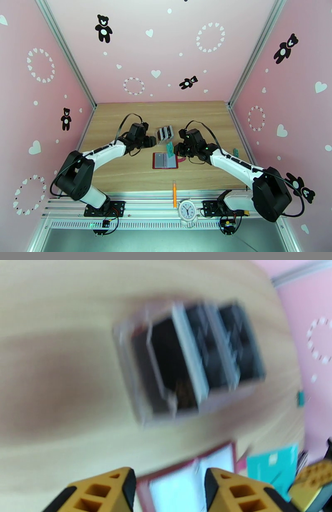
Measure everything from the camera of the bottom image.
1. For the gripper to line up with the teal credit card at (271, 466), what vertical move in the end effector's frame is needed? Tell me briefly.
Roughly 4 centimeters down.
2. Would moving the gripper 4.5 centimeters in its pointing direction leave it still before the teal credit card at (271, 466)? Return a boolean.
False
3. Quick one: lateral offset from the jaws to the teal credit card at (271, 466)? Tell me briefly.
Approximately 10 centimeters to the right.
